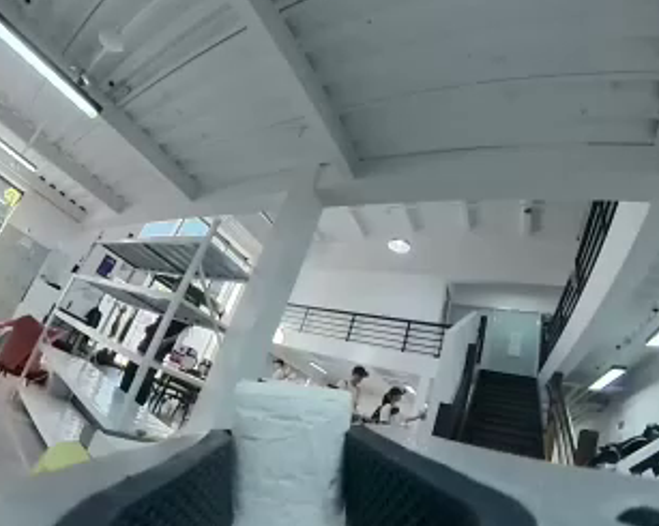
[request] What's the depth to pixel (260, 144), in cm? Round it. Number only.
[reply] 270
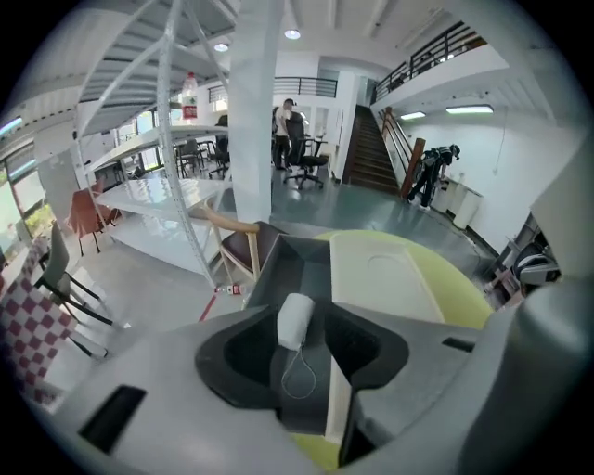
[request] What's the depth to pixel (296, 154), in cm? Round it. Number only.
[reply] 190
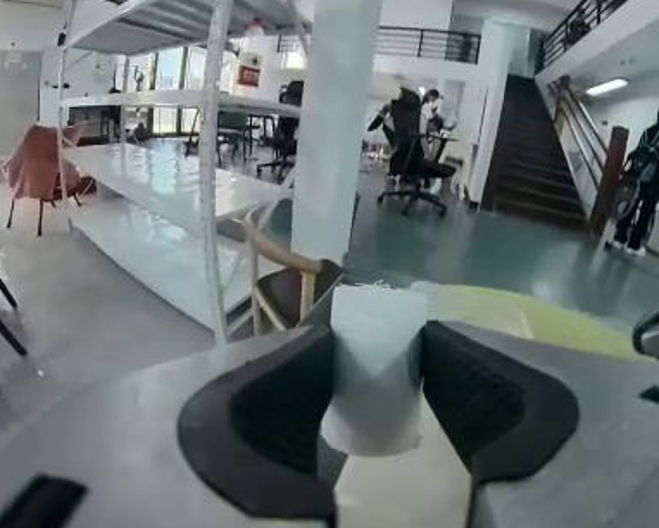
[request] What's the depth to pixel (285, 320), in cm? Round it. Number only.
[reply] 82
